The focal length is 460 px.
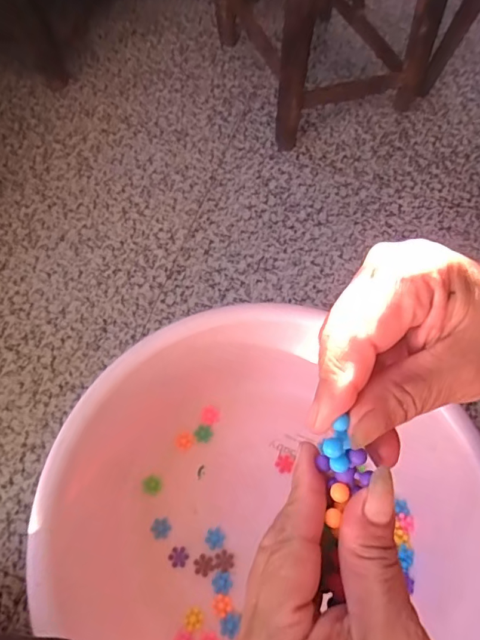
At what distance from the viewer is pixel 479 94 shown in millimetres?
977

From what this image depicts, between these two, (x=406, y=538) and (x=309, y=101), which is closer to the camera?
(x=406, y=538)

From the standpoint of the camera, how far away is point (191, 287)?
778mm

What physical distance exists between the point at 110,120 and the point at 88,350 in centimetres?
50.9

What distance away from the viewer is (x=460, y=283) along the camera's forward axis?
0.176 m

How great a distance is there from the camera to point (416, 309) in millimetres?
175

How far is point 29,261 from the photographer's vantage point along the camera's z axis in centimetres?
80.3

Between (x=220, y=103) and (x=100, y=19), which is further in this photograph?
(x=100, y=19)

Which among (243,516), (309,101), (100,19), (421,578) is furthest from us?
(100,19)

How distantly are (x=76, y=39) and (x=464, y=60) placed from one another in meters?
0.867

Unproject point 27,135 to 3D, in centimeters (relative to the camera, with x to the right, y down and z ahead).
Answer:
(-43.2, -37.5, 93.6)

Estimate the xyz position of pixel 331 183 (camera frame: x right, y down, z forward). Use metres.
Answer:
(0.174, -0.260, 0.880)

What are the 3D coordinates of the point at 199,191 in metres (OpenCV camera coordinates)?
(-0.077, -0.243, 0.870)

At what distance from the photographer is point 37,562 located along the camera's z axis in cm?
45.7

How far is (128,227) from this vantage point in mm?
833

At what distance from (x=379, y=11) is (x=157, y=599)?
1.243m

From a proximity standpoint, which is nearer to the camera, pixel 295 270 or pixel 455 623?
pixel 455 623

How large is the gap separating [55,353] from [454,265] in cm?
66.9

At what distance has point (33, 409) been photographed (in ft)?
2.271

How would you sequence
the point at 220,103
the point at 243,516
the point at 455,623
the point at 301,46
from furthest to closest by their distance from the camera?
the point at 220,103 → the point at 301,46 → the point at 243,516 → the point at 455,623

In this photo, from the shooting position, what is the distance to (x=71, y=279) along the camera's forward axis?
0.785m

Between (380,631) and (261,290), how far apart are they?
2.109ft

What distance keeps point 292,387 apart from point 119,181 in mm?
519
